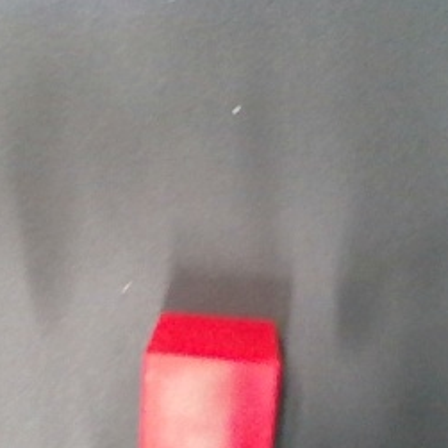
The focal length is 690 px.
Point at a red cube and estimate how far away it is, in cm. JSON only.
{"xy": [213, 368], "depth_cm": 17.4}
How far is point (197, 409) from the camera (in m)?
0.176
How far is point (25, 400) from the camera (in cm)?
22.1
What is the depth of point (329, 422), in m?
0.212
